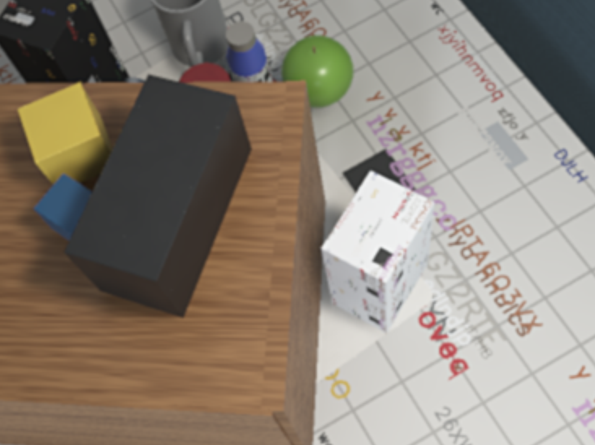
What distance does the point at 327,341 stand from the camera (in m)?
0.875

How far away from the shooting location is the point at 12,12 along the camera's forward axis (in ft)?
2.687

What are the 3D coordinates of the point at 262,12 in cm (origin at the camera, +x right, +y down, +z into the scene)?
(-4.3, -25.9, 104.6)

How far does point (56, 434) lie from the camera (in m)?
0.771

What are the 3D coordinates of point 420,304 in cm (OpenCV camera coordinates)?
(12.4, 8.3, 88.1)

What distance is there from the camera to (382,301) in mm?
782

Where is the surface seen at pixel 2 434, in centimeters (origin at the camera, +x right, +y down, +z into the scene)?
(-27.6, 19.8, 79.7)

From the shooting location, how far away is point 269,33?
3.387ft

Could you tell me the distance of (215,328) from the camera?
2.090 feet

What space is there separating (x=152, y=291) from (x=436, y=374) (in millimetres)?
363

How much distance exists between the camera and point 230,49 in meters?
0.901

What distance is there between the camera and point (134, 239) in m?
0.579

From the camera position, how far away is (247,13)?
1.047 m
